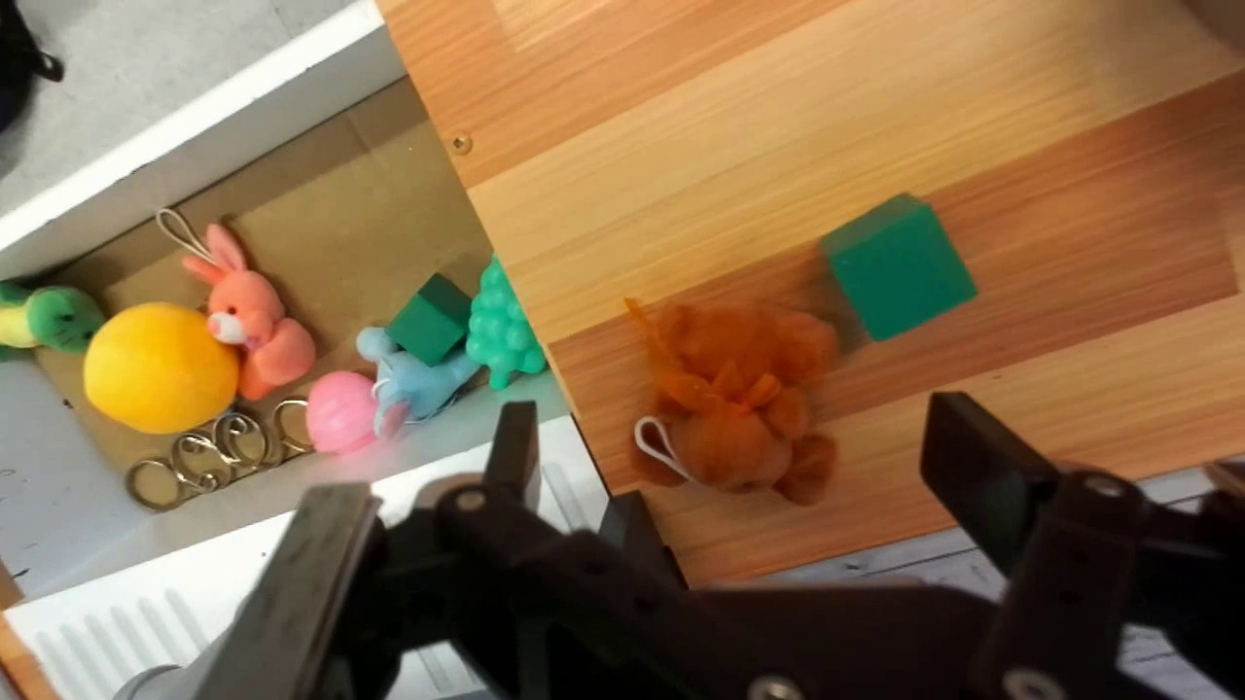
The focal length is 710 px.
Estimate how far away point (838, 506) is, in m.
0.238
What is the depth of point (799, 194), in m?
0.214
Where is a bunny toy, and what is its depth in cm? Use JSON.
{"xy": [254, 317], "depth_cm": 34.4}
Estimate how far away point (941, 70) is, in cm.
19.6
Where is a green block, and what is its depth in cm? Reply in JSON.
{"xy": [905, 273], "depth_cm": 18.6}
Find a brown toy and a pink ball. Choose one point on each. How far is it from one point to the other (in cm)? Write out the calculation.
Brown toy: at (725, 429), depth ~ 21.2 cm
Pink ball: at (340, 410), depth ~ 34.7 cm
Difference across the image ~ 16.7 cm
Depth difference = 34.7 - 21.2 = 13.5 cm
Distance = sqrt(difference across the image**2 + depth difference**2) = sqrt(16.7**2 + 13.5**2) = 21.5 cm
